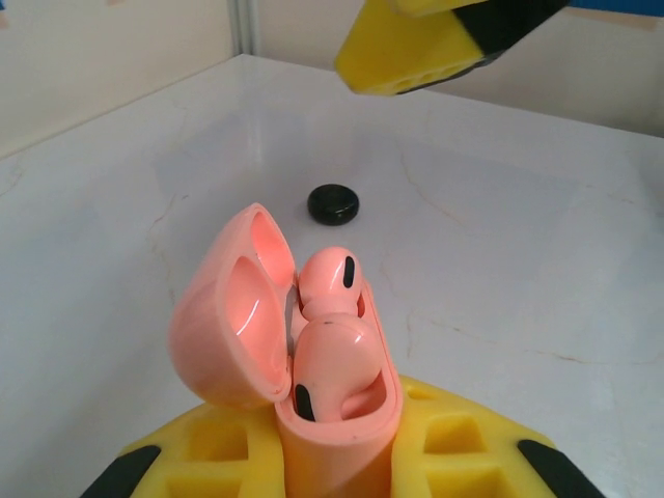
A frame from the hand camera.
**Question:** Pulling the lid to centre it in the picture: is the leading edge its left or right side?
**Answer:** Right.

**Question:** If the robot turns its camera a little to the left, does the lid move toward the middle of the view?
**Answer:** Yes.

